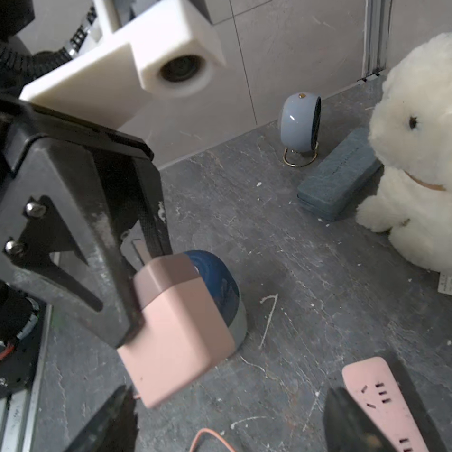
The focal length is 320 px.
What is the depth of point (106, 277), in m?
0.120
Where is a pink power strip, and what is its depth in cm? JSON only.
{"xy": [369, 380], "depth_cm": 30.4}
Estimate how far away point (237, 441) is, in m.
0.326
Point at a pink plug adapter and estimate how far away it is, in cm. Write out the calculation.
Location: (182, 341)
Opposite edges: (118, 351), (213, 301)
Size in the image = √((213 - 118)² + (351 - 301)²) = 107 px
Actual size ≈ 4.1 cm
Depth = focal length · actual size / size in the image = 320 · 4.1 / 107 = 12.3 cm
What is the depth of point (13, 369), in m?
0.440
